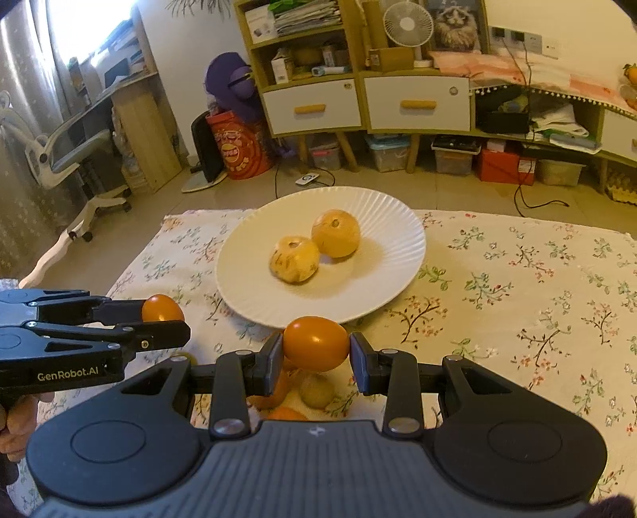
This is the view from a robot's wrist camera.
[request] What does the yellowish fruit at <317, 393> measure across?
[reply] 2.7 cm.
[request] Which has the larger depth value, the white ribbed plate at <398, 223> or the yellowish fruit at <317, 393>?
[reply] The white ribbed plate.
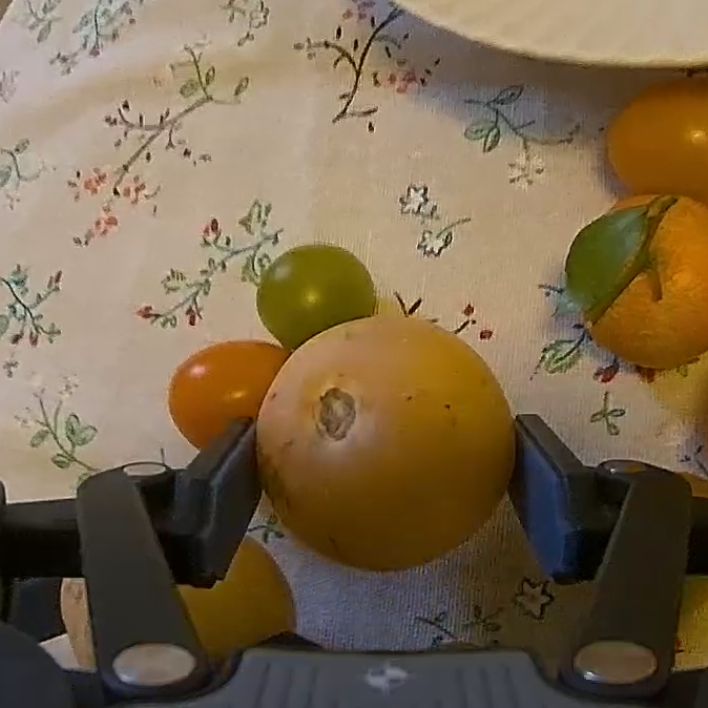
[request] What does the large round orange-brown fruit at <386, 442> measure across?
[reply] 4.6 cm.
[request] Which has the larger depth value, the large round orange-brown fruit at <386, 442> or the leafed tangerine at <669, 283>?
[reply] The leafed tangerine.
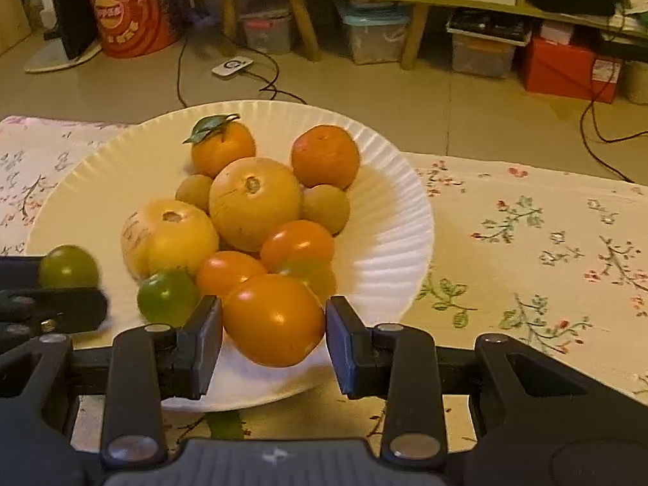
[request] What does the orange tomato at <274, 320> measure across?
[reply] 3.0 cm.
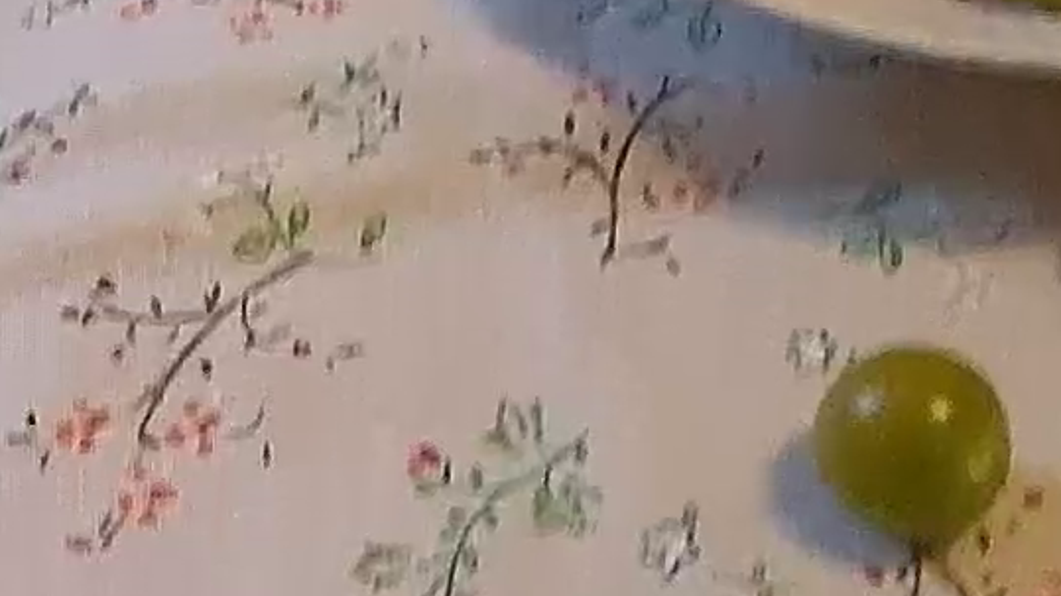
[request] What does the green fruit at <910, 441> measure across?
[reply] 3.0 cm.
